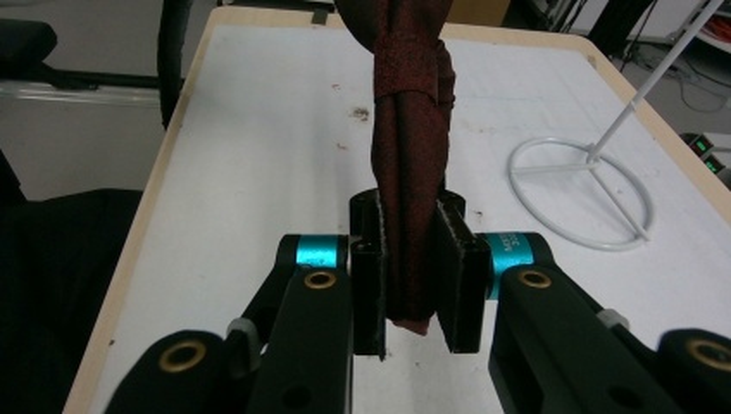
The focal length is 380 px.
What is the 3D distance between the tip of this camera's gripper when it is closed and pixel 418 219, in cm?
2.7

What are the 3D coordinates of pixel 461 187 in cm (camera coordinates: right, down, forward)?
(8.6, -1.7, 33.5)

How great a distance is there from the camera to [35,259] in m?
0.360

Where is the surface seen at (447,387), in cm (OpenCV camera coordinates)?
(5.0, 11.0, 22.6)

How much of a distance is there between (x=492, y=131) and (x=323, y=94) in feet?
0.602

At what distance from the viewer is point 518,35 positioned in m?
0.568

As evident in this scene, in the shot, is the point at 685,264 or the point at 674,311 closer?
the point at 674,311

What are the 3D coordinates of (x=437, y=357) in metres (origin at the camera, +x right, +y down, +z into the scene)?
(0.045, 0.096, 0.237)

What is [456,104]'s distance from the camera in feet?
1.374

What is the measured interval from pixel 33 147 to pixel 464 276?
1498 mm

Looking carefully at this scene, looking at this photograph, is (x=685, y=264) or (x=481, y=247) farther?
(x=685, y=264)

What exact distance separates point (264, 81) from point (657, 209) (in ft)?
1.350

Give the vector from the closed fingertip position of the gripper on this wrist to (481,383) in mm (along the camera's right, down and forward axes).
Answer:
(63, 103, 118)

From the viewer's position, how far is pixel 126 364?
21.3cm

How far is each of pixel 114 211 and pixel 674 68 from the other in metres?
2.802

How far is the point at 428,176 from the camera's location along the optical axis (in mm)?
84

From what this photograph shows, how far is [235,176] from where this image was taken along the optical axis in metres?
0.312

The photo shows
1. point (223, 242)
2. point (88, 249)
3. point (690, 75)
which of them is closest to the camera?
point (223, 242)

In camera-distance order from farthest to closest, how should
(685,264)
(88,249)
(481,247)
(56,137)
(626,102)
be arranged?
(56,137)
(626,102)
(88,249)
(685,264)
(481,247)

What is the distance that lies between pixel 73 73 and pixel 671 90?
272.9 cm

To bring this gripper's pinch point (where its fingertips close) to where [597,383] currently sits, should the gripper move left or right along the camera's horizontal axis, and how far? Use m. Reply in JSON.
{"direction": "right", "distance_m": 0.019}

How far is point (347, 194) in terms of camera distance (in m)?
0.315

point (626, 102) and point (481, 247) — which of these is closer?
point (481, 247)

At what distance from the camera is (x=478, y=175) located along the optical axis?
349 millimetres

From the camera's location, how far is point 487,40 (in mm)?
539

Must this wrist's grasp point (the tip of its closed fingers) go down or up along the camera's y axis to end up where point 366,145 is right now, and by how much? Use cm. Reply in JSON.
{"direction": "up", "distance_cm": 6.4}

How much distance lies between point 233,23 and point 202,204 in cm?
30.0
